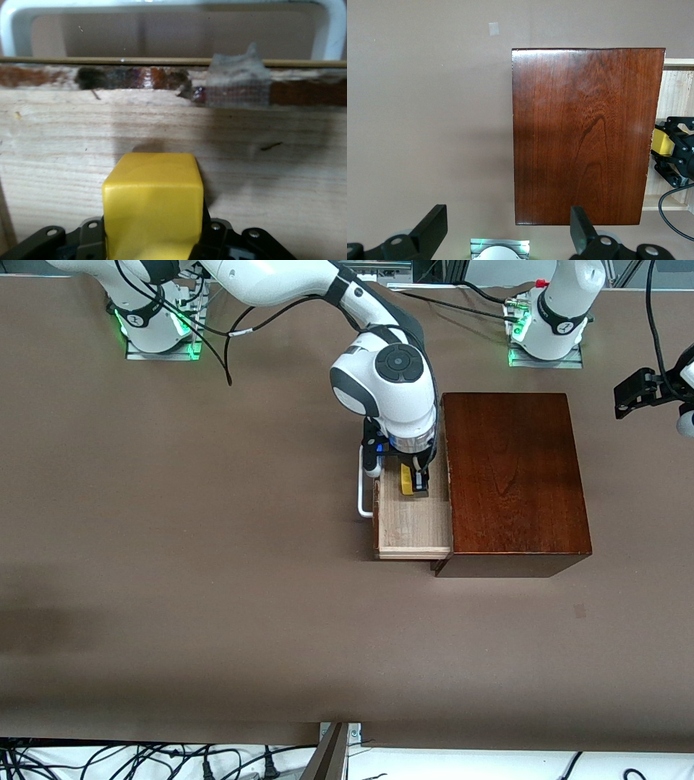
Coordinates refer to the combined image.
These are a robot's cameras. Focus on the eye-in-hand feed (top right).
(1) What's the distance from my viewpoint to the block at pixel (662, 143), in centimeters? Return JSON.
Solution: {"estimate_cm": 41.7}
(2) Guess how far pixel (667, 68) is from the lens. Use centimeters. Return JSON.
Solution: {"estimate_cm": 43.7}
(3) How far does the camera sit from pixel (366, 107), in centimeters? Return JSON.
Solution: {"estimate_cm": 58.9}
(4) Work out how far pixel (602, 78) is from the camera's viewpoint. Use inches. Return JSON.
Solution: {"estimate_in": 14.1}
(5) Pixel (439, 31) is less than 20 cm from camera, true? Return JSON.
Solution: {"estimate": false}
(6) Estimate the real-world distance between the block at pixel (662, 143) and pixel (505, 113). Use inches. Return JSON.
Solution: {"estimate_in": 14.8}
